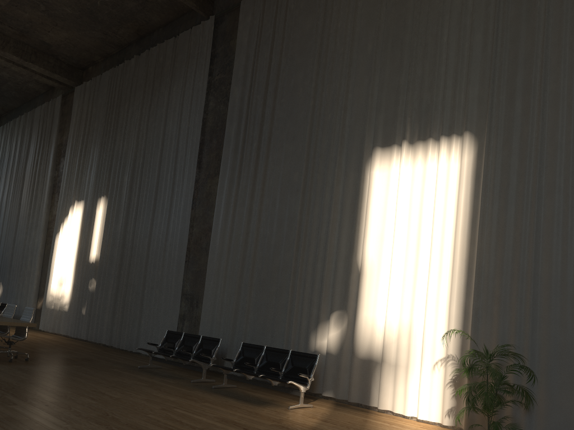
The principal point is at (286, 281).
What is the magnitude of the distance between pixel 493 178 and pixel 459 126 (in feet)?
3.51

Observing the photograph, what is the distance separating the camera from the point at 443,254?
7437 millimetres

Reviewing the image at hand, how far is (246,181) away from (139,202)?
4326mm

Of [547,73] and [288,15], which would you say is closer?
[547,73]

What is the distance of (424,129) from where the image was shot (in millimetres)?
7962

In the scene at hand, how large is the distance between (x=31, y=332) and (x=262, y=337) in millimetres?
10296

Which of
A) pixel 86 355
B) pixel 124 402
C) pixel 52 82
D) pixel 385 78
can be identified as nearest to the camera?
pixel 124 402

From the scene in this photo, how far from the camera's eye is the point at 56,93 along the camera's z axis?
18980mm

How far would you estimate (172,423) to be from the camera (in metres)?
5.65

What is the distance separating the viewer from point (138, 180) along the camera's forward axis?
13.7m

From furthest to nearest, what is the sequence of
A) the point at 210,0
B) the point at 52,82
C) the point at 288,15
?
1. the point at 52,82
2. the point at 210,0
3. the point at 288,15

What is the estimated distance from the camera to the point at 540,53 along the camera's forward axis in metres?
6.90

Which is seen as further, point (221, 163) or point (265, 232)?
point (221, 163)

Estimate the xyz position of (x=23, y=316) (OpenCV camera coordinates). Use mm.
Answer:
(-5156, 676, 9631)

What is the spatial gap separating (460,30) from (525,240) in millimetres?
3579

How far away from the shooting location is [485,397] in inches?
224

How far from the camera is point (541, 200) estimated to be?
6643 mm

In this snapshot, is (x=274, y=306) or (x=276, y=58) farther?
(x=276, y=58)

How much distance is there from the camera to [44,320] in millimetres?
16605

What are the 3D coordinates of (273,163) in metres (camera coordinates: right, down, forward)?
(-0.28, -2.46, 10.21)

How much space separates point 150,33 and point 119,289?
772 centimetres

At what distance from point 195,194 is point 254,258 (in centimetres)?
304

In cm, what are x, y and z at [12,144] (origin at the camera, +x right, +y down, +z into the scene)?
(-1175, -589, 2110)
